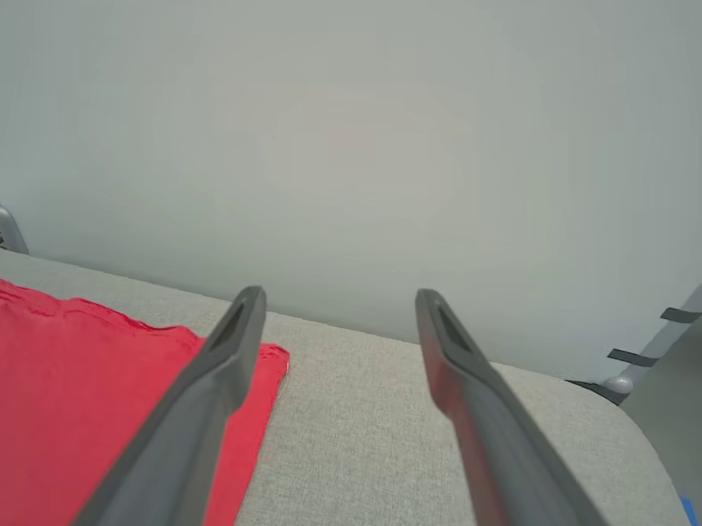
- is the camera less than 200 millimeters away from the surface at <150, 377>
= No
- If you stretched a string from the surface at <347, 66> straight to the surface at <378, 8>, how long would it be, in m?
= 0.064
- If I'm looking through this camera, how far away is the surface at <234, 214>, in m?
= 0.591
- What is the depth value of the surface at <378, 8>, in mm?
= 392
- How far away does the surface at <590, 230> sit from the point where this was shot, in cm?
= 48.1
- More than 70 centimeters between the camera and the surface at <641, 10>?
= No
